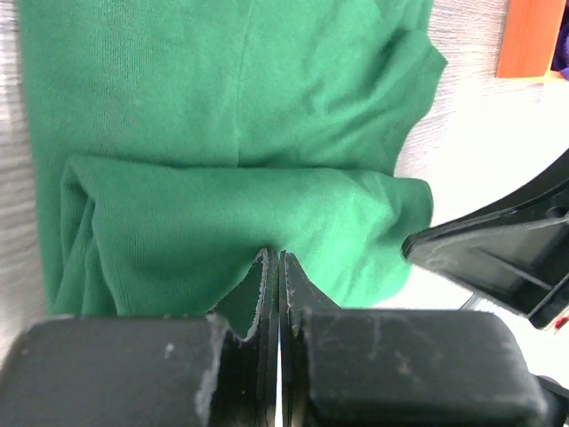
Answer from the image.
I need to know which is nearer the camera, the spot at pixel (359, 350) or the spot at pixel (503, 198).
spot at pixel (359, 350)
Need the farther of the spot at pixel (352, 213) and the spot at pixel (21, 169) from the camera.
spot at pixel (352, 213)
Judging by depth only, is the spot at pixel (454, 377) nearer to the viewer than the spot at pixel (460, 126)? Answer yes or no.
Yes.
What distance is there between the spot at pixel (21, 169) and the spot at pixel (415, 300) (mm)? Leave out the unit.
369
